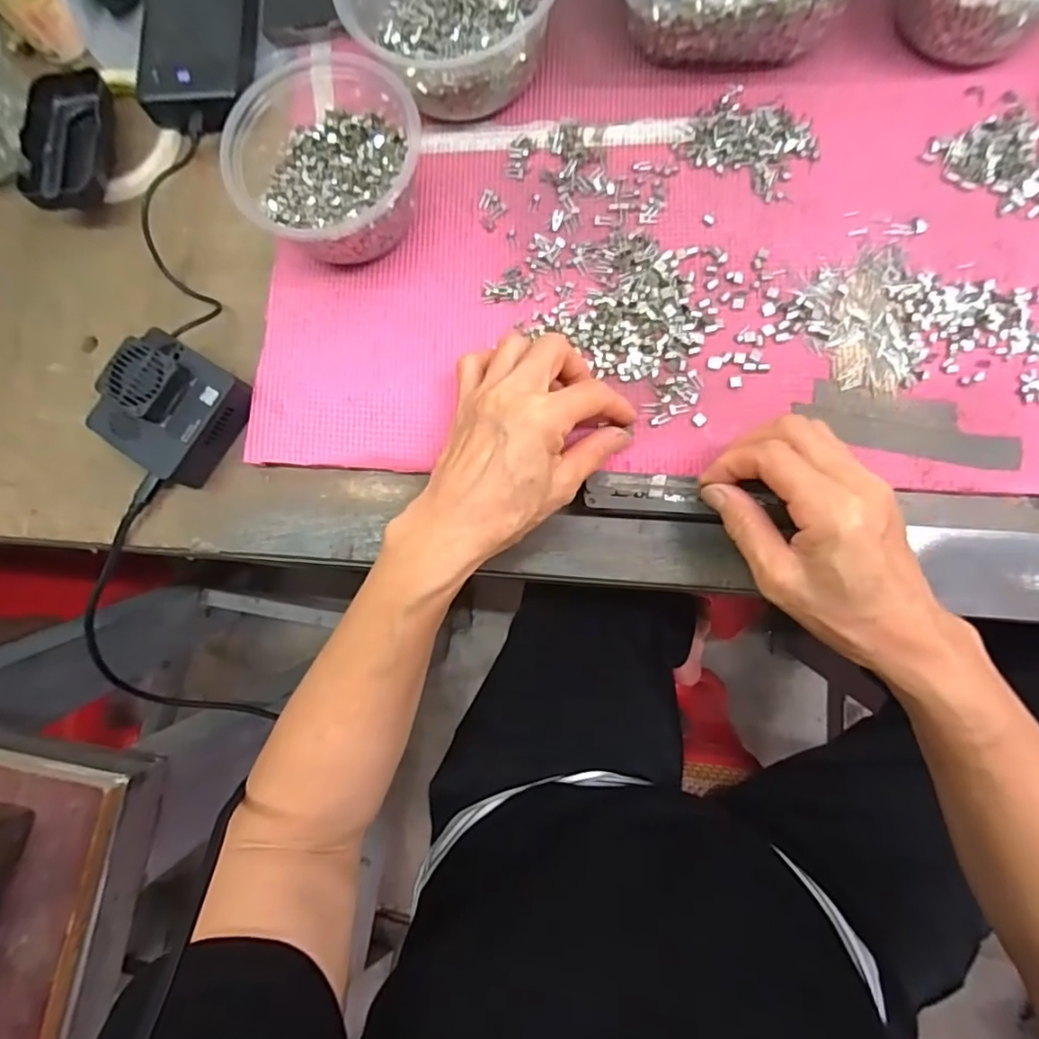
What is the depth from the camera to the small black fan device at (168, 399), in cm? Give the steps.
Edge pixels: (105, 366), (230, 447)
Real span across the line of sight: about 9.5 cm
Apparent span = sqrt((230 - 105)^2 + (447 - 366)^2) = 149 px
Focal length: about 570 px
Depth = focal length * real span / apparent span = 570 * 9.5 / 149 = 36.3 cm
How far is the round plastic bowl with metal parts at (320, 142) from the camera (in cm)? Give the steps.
Edge pixels: (320, 44), (320, 261)
Real span across the line of sight: about 13.6 cm
Apparent span = 261 - 44 = 217 px
Depth = focal length * real span / apparent span = 570 * 13.6 / 217 = 35.7 cm
